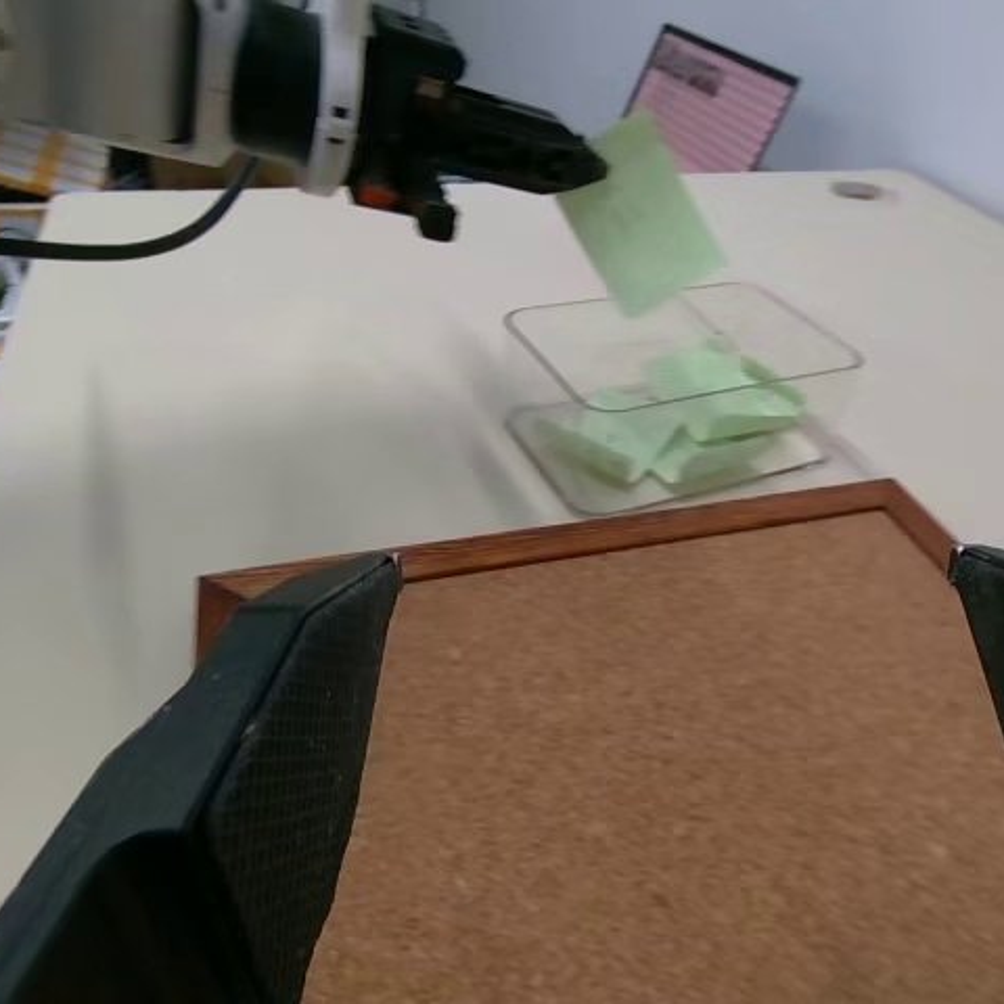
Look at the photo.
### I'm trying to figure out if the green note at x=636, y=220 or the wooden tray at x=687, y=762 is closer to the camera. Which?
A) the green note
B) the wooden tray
B) the wooden tray

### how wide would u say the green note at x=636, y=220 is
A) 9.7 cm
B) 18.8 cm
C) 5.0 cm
C) 5.0 cm

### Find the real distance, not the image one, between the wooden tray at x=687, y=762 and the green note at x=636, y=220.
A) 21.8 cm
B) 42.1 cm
A) 21.8 cm

